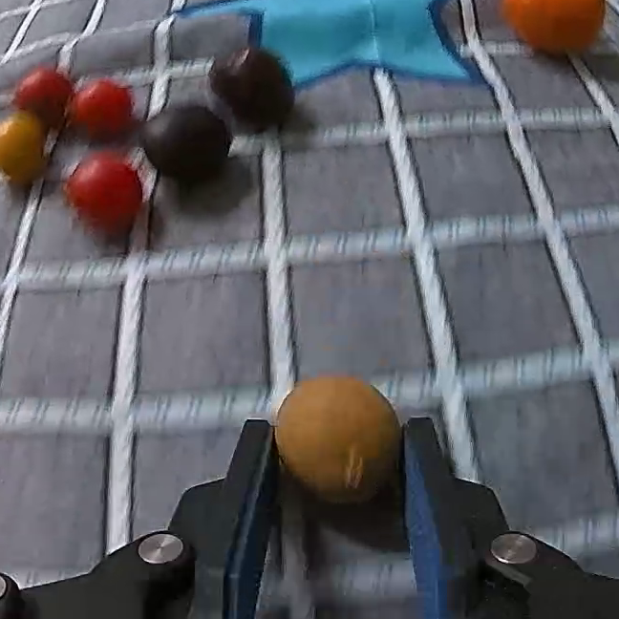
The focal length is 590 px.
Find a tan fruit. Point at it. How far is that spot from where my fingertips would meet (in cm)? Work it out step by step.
Where the fingertips would meet: pixel (338, 439), depth ≈ 13.1 cm
Tan fruit: pixel (338, 440), depth ≈ 10.7 cm
Ahead = object depth − fingertip depth = 10.7 − 13.1 = -2.4 cm
Right of the fingertips ≈ 0.0 cm
Down from the fingertips ≈ -0.6 cm
Straight-line distance = √(ahead² + right² + down²) = √((-2.4)² + 0.0² + (-0.6)²) = 2.5 cm
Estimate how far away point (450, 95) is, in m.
0.190
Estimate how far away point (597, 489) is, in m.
0.121
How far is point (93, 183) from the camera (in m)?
0.151
